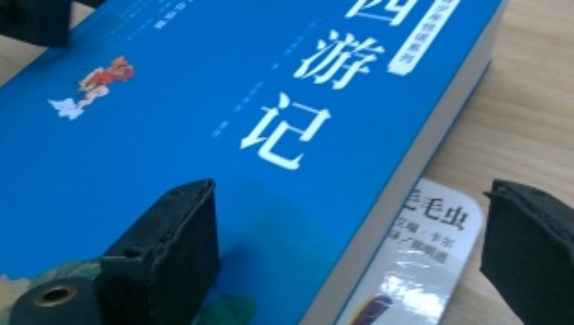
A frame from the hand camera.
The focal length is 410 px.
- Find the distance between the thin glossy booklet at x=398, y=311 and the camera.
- 5 inches
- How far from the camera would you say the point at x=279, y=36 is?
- 6 inches
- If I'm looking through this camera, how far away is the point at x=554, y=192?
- 5 inches
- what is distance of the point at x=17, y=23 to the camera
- 7 inches
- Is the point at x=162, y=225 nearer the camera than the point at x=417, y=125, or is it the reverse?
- The point at x=162, y=225
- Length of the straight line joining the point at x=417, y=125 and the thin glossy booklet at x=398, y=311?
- 2 inches
